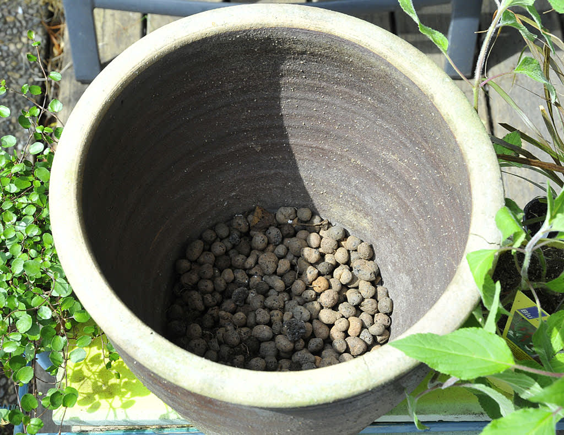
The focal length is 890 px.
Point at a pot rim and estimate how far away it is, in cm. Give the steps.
Position in the image: (232, 376)
Opposite edges: (60, 251), (499, 173)
Span in the image = √((499 - 60)² + (251 - 173)²) = 446 px
True span ≈ 30.2 cm
Distance = focal length × true span / span in the image = 890 × 30.2 / 446 = 60.3 cm
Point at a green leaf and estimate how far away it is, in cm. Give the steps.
Position in the image: (459, 352)
Opposite edges: (389, 343), (512, 357)
Span in the image = √((512 - 389)² + (357 - 343)²) = 124 px
True span ≈ 7.5 cm
Distance = focal length × true span / span in the image = 890 × 7.5 / 124 = 53.8 cm
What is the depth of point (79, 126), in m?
0.629
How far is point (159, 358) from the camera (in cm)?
56.5
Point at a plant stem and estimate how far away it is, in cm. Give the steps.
Position in the image: (484, 53)
Opposite edges: (474, 108), (498, 4)
Span in the image = √((498 - 474)² + (108 - 4)²) = 107 px
True span ≈ 8.0 cm
Distance = focal length × true span / span in the image = 890 × 8.0 / 107 = 66.5 cm
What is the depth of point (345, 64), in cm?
69.9
